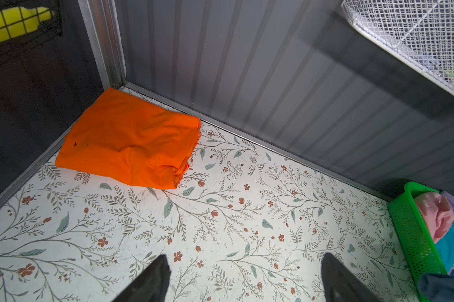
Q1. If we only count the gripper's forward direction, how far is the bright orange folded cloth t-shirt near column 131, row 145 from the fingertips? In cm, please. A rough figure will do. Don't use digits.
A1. thirty centimetres

